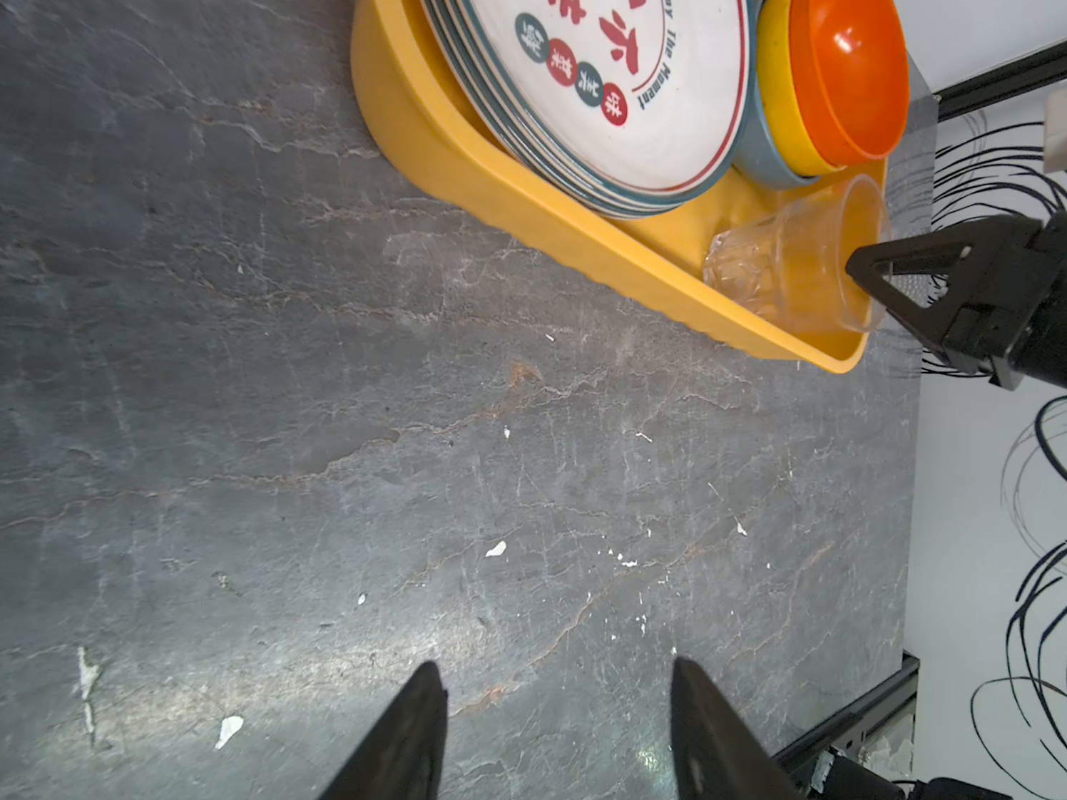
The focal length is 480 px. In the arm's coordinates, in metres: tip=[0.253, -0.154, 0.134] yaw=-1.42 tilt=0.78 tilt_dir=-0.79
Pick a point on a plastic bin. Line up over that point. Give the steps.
Plastic bin: at (644, 256)
Going straight down, the gripper lands at: (355, 534)
Error right in the picture ~ 0.092 m
Error up in the picture ~ 0.104 m
Picture right, in the arm's axes = (cos(yaw), sin(yaw)) = (cos(-1.42), sin(-1.42)) = (0.150, -0.989)
Picture up, in the arm's axes = (-sin(yaw), cos(yaw)) = (0.989, 0.150)
Move = error right * picture right + error up * picture up = 0.092 * (0.150, -0.989) + 0.104 * (0.989, 0.150) = (0.117, -0.075) m
New position = tip + move = (0.253, -0.154) + (0.117, -0.075) = (0.370, -0.229) m
Distance to move = sqrt(0.117**2 + (-0.075)**2) = 0.139 m
Already lined up (within 0.02 m)? 0.139 >= 0.02, so no
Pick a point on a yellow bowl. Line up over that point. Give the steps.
Yellow bowl: at (791, 137)
Going straight down, the gripper lands at: (355, 534)
Error right in the picture ~ 0.236 m
Error up in the picture ~ 0.196 m
Picture right, in the arm's axes = (cos(yaw), sin(yaw)) = (cos(-1.42), sin(-1.42)) = (0.150, -0.989)
Picture up, in the arm's axes = (-sin(yaw), cos(yaw)) = (0.989, 0.150)
Move = error right * picture right + error up * picture up = 0.236 * (0.150, -0.989) + 0.196 * (0.989, 0.150) = (0.229, -0.204) m
New position = tip + move = (0.253, -0.154) + (0.229, -0.204) = (0.482, -0.358) m
Distance to move = sqrt(0.229**2 + (-0.204)**2) = 0.307 m
Already lined up (within 0.02 m)? 0.307 >= 0.02, so no
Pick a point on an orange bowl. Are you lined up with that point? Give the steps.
Orange bowl: at (848, 48)
Going straight down, the gripper lands at: (355, 534)
Error right in the picture ~ 0.286 m
Error up in the picture ~ 0.258 m
Picture right, in the arm's axes = (cos(yaw), sin(yaw)) = (cos(-1.42), sin(-1.42)) = (0.150, -0.989)
Picture up, in the arm's axes = (-sin(yaw), cos(yaw)) = (0.989, 0.150)
Move = error right * picture right + error up * picture up = 0.286 * (0.150, -0.989) + 0.258 * (0.989, 0.150) = (0.298, -0.244) m
New position = tip + move = (0.253, -0.154) + (0.298, -0.244) = (0.551, -0.398) m
Distance to move = sqrt(0.298**2 + (-0.244)**2) = 0.385 m
Lined up (within 0.02 m)? 0.385 >= 0.02, so no
